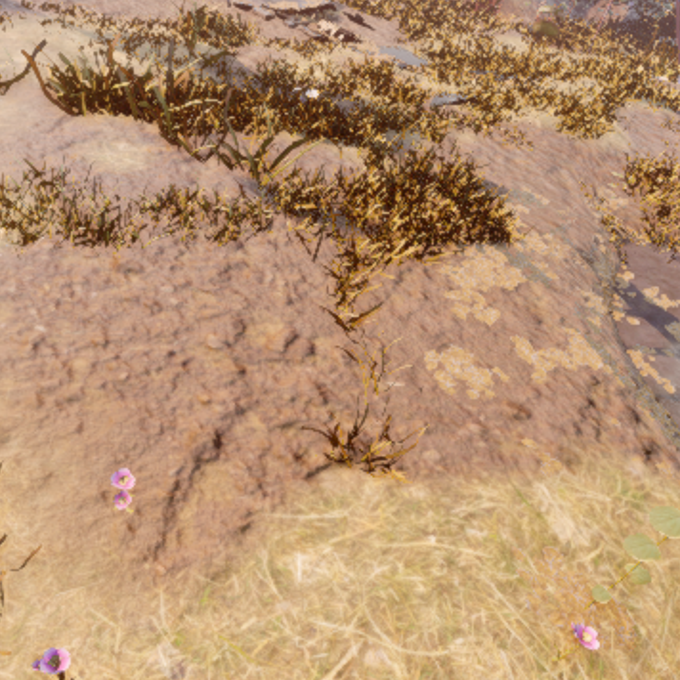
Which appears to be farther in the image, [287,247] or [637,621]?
[287,247]

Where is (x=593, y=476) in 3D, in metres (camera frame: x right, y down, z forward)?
(2.43, 1.35, 5.96)

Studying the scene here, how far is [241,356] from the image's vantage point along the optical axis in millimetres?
6023

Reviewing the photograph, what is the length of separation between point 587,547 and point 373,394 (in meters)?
2.33

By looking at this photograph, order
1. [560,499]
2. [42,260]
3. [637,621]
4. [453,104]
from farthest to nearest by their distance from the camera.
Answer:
[453,104] → [42,260] → [560,499] → [637,621]

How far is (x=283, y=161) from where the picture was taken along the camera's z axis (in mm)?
9903

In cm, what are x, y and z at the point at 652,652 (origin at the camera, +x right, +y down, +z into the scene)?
(246, 248, 475)

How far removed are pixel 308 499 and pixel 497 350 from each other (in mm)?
3342

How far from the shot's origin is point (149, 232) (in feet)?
24.3

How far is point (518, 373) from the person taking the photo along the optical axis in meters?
6.96

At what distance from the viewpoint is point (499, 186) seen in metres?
10.2

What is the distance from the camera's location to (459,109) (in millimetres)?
13264

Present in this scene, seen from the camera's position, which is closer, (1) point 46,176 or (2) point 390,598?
(2) point 390,598

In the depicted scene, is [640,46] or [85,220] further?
[640,46]

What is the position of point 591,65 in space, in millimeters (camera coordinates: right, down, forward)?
(6669, -7229, 17712)

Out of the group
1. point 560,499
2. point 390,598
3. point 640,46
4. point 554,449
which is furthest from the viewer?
point 640,46

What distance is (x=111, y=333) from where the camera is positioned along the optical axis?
5.93 meters

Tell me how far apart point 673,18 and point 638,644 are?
3687 centimetres

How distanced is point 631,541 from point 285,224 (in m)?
5.77

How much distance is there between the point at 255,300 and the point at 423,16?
19.6 m

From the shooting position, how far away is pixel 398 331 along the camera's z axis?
700 centimetres

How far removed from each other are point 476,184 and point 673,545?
7.02 m

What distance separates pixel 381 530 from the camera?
477cm
